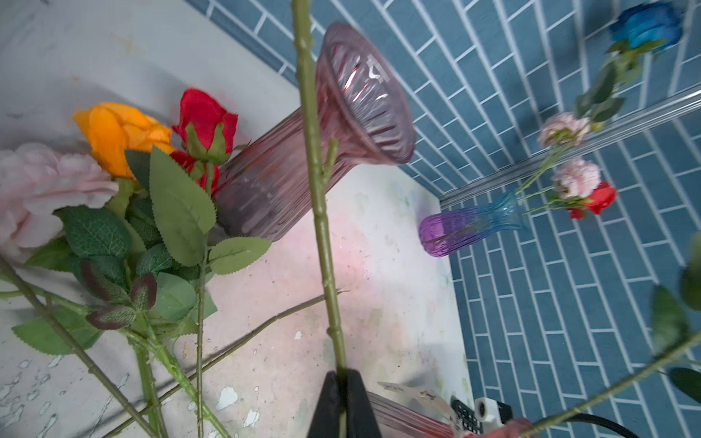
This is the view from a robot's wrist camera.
How much distance separates the camera from the spot at pixel (146, 138) (cm)? Just the number. 21
The spot at pixel (604, 150) and the spot at pixel (566, 84): distance (cm)? Just the number. 25
Checking: how far is the spot at pixel (129, 377) from my camera right now (cm)? Just the number. 21
How far is the spot at pixel (566, 84) from me, looking through this camera (cm)? Just the number. 49
Give me the difference in range between the spot at pixel (576, 278) and the spot at pixel (63, 197), the first being farther. [cm] Just the number. 42
Estimate how far from the lens the spot at pixel (604, 150) is. [cm] Just the number. 61
Depth reading at the spot at pixel (529, 354) (cm)? Just the number. 62
dist the spot at pixel (576, 278) to the spot at pixel (63, 197) (cm)? Just the number. 87
